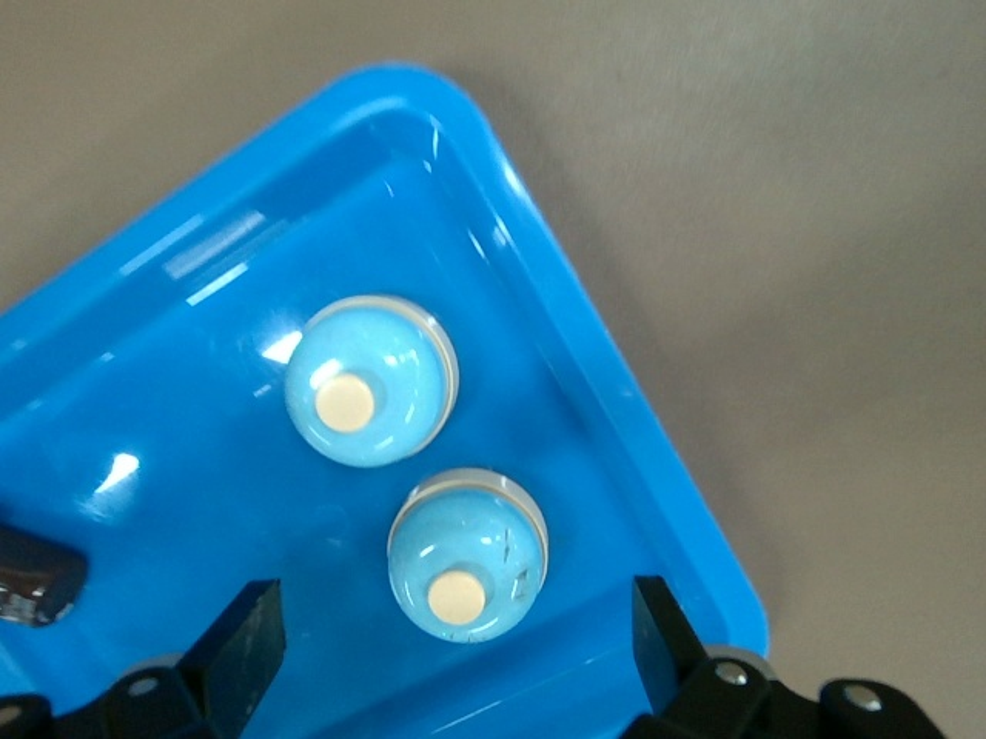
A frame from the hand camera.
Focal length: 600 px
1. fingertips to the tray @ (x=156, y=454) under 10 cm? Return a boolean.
false
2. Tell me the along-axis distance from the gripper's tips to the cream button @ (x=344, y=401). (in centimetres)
~4.3 cm
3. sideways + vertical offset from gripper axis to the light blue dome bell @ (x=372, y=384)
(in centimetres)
3.1 cm left, 5.1 cm up
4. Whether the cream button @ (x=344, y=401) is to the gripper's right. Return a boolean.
false
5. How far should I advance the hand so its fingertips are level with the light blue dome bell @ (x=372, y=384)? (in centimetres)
~4.5 cm
